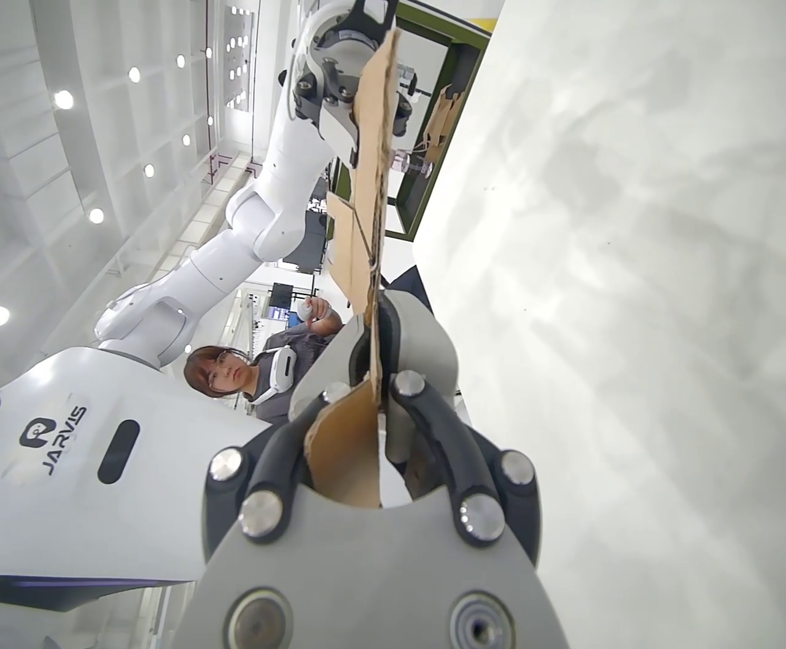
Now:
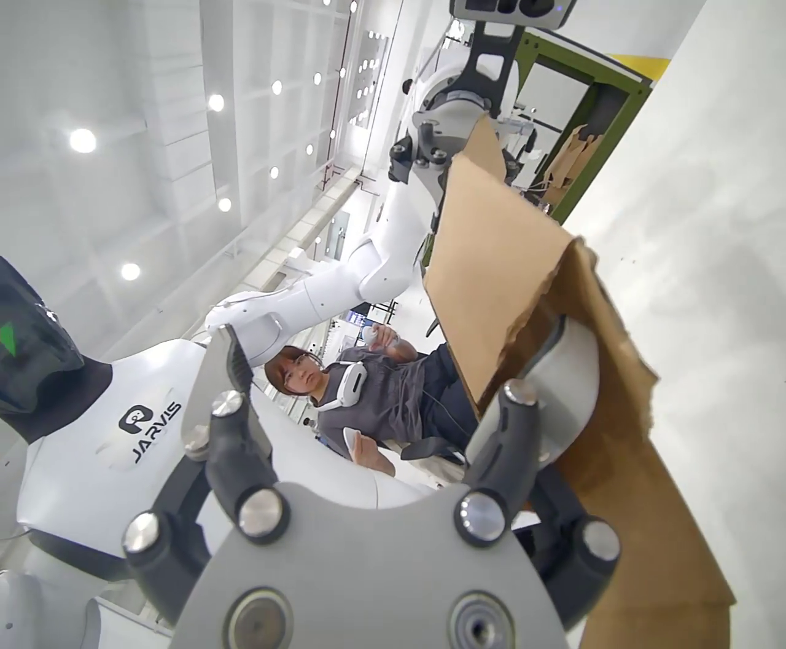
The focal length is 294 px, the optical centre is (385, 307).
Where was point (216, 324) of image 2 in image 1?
[106, 327]
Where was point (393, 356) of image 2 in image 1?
[320, 332]
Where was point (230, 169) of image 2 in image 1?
[94, 174]
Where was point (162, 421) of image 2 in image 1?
[68, 428]
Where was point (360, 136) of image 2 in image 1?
[242, 120]
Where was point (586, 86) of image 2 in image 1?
[446, 47]
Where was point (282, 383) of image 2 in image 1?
[207, 386]
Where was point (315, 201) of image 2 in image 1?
[205, 196]
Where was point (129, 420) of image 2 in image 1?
[30, 435]
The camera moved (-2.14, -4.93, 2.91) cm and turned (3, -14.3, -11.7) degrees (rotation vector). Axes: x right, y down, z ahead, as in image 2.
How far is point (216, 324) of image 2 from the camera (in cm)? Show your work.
Match in image 1: (106, 327)
Lens distortion: too large to triangulate
Depth ≈ 51.1 cm
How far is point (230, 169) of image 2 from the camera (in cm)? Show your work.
Match in image 1: (94, 174)
Lens distortion: too large to triangulate
Depth ≈ 487.0 cm
